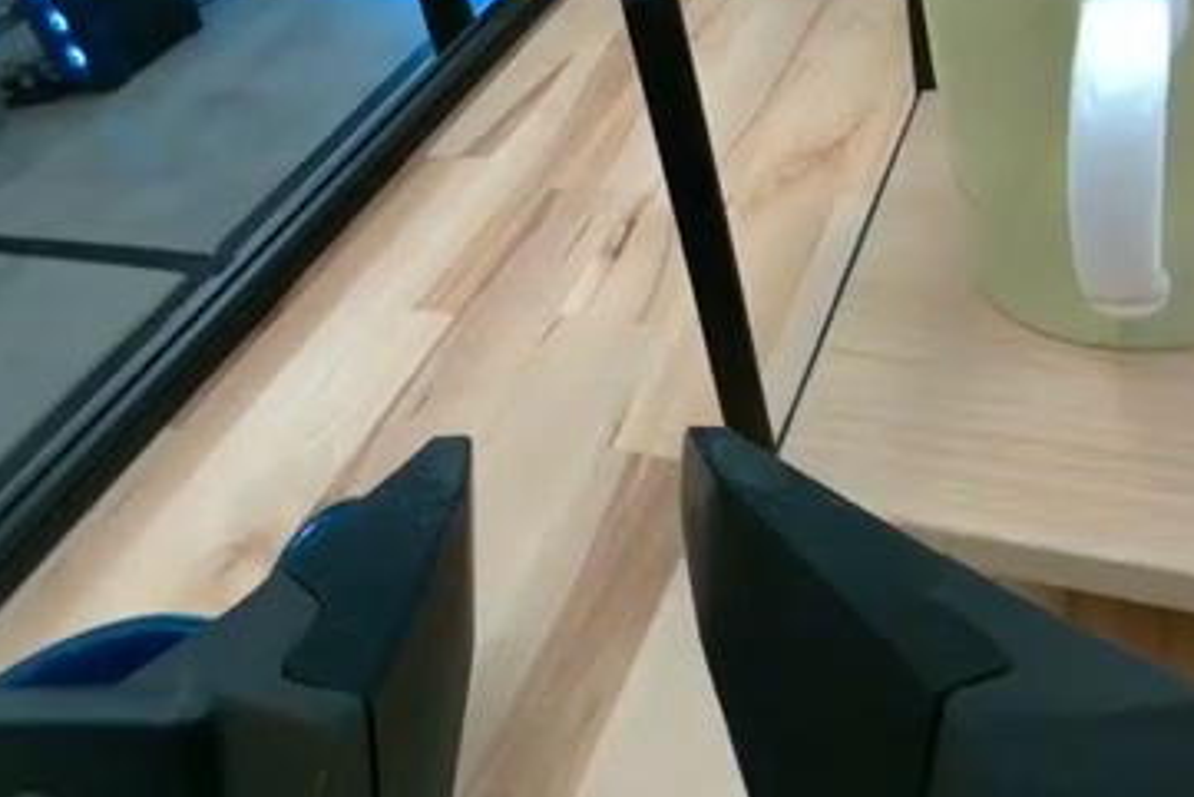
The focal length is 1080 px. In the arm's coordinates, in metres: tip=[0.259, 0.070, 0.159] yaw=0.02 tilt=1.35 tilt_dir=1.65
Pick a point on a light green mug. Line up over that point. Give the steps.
Light green mug: at (1149, 153)
Going straight down, the gripper lands: below the image
Offset right in the image ≈ 0.104 m
Offset up in the image ≈ 0.090 m
Image right, in the arm's axes = (cos(yaw), sin(yaw)) = (cos(0.02), sin(0.02)) = (1.000, 0.020)
Image up, in the arm's axes = (-sin(yaw), cos(yaw)) = (-0.020, 1.000)
Move = offset right × image right + offset up × image up = 0.104 × (1.000, 0.020) + 0.090 × (-0.020, 1.000) = (0.102, 0.092) m
Target = tip + move = (0.259, 0.070) + (0.102, 0.092) = (0.361, 0.162) m
Distance to move = √(0.102² + 0.092²) = 0.137 m
Lined up before the move (within 0.02 m)? 0.137 ≥ 0.02, so no
